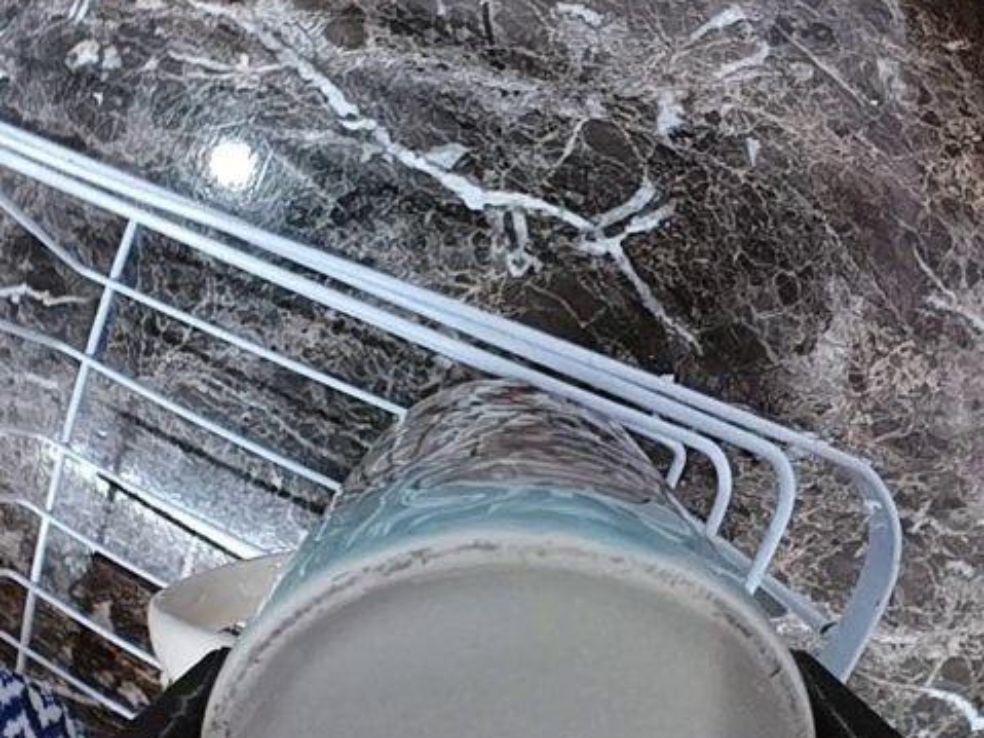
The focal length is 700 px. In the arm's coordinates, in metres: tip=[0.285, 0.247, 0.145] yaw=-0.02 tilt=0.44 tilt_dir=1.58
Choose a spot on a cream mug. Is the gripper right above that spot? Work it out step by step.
Cream mug: at (510, 642)
Where the gripper would land: (509, 698)
Offset right in the picture ≈ 0.001 m
Offset up in the picture ≈ 0.022 m
Picture right, in the arm's axes = (cos(yaw), sin(yaw)) = (cos(-0.02), sin(-0.02)) = (1.000, -0.020)
Picture up, in the arm's axes = (-sin(yaw), cos(yaw)) = (0.020, 1.000)
Move = offset right × picture right + offset up × picture up = 0.001 × (1.000, -0.020) + 0.022 × (0.020, 1.000) = (0.001, 0.022) m
Target = tip + move = (0.285, 0.247) + (0.001, 0.022) = (0.286, 0.269) m
Length of the move = √(0.001² + 0.022²) = 0.022 m
Lined up (within 0.02 m)? 0.022 ≥ 0.02, so no
